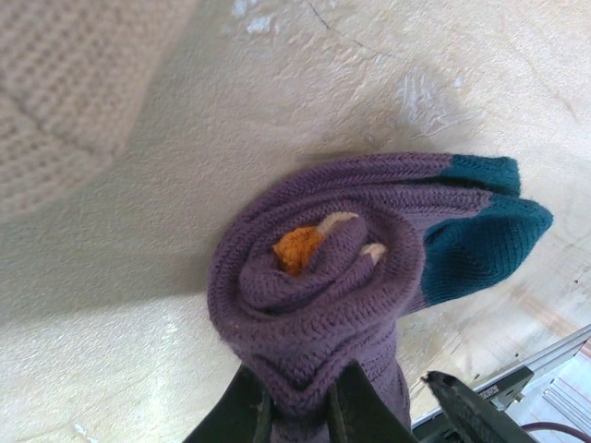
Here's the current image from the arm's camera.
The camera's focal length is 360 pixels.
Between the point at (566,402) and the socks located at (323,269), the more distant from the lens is the point at (566,402).
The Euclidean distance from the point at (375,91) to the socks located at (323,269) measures 0.05m.
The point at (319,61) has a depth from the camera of 0.08m.
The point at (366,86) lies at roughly 0.09m from the camera.
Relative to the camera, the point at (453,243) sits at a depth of 0.12m.
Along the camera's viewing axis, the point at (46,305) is 0.08m out.
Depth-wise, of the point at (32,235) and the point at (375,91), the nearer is the point at (32,235).
